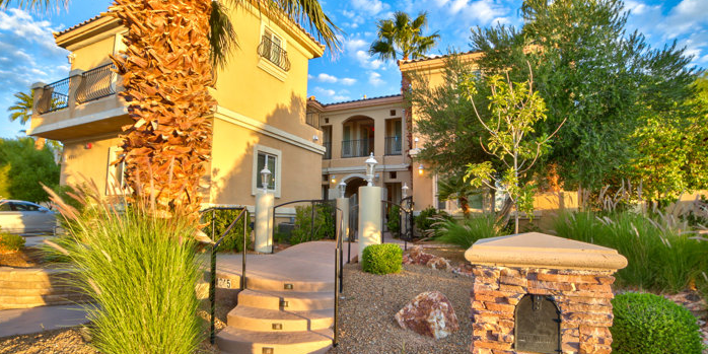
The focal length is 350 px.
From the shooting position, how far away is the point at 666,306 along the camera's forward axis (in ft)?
10.4

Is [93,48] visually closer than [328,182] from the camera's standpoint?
Yes

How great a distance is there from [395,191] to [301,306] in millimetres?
15843

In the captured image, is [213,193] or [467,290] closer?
[467,290]

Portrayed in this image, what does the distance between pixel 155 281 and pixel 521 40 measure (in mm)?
8252

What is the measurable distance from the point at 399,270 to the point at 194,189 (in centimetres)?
335

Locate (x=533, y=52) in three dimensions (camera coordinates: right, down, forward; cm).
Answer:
(385, -268, 758)

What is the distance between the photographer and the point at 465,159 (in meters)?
8.95

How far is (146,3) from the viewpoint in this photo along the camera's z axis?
4.73 m

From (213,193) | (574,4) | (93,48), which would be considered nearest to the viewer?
(574,4)

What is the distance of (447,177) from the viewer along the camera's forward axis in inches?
390

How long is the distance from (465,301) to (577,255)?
2555mm

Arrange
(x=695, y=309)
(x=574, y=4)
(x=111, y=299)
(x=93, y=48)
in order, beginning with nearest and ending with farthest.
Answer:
(x=111, y=299) < (x=695, y=309) < (x=574, y=4) < (x=93, y=48)

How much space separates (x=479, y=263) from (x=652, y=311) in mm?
1966

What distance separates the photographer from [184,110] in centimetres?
473

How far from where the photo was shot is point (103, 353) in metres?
3.02

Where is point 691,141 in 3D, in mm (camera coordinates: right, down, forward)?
(11482, -1202, 11900)

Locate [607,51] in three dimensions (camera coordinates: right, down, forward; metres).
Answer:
(4.86, -2.41, 6.75)

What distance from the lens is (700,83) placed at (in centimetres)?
1885

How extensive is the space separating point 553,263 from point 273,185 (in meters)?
10.3

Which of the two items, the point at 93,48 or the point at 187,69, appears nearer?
the point at 187,69

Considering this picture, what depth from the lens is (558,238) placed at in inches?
98.9

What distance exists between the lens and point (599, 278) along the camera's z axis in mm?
2305
